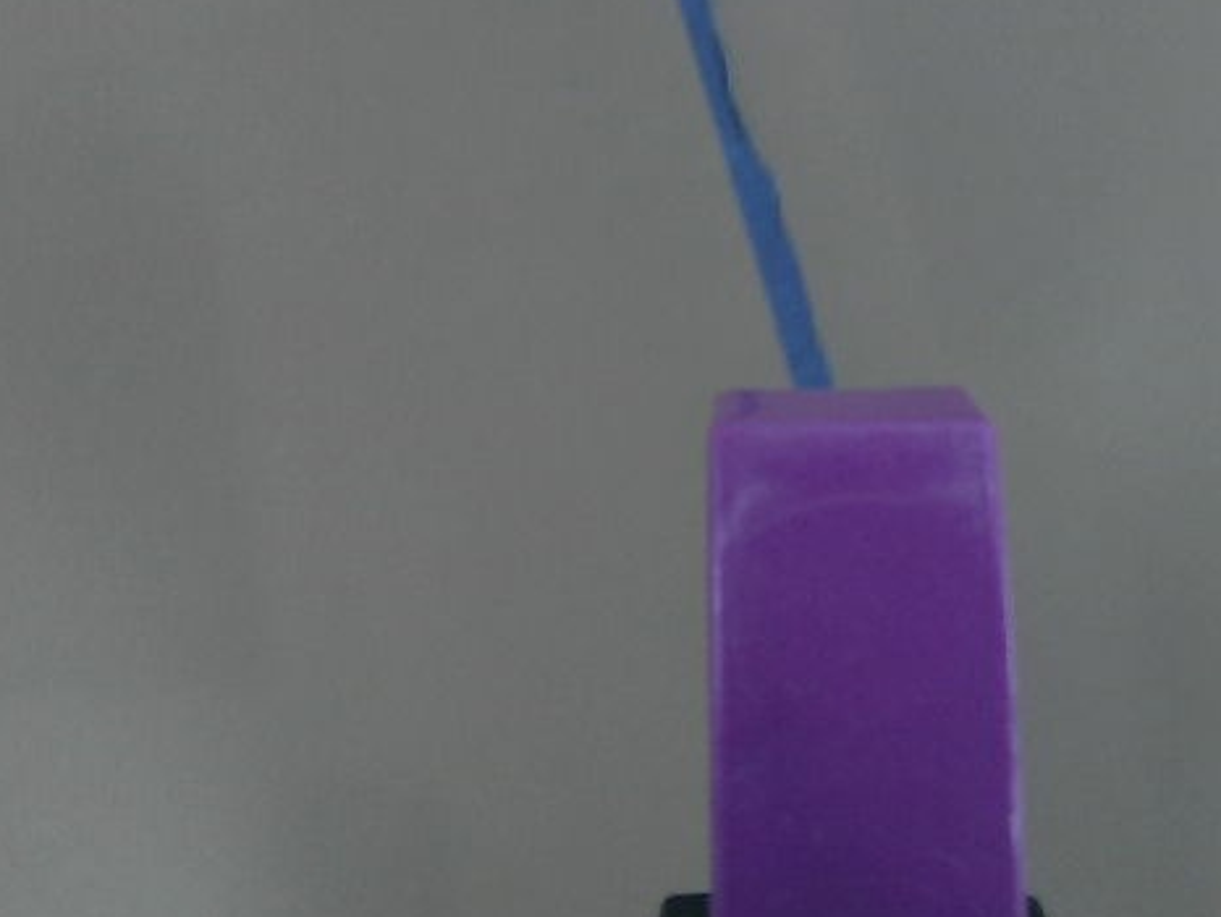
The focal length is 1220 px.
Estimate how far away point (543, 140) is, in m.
0.269
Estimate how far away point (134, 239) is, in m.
0.247
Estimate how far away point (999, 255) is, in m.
0.302
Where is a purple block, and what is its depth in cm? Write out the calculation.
Position in the image: (865, 787)
Edge pixels: (714, 661), (1010, 658)
Apparent span = sqrt((1010 - 714)^2 + (661 - 658)^2) = 296 px
True span ≈ 3.0 cm
Distance = focal length * true span / apparent span = 1220 * 3.0 / 296 = 12.4 cm
